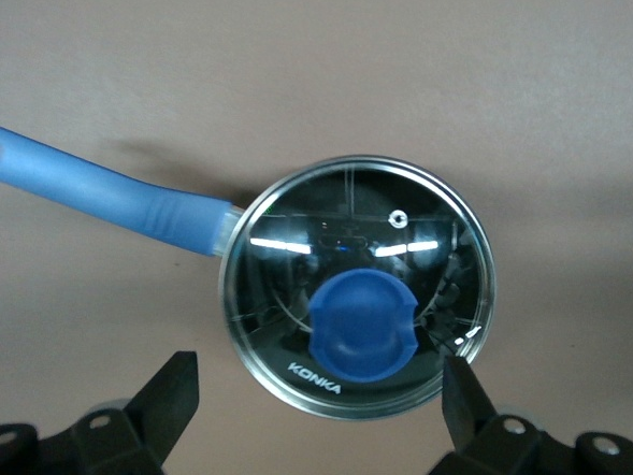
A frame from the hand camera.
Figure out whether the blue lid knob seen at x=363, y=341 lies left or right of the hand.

Measured against the claw, the blue lid knob seen at x=363, y=341 lies right.

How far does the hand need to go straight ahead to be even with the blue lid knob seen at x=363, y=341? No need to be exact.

The approach depth from the fingertips to the blue lid knob seen at x=363, y=341 is about 6 centimeters.

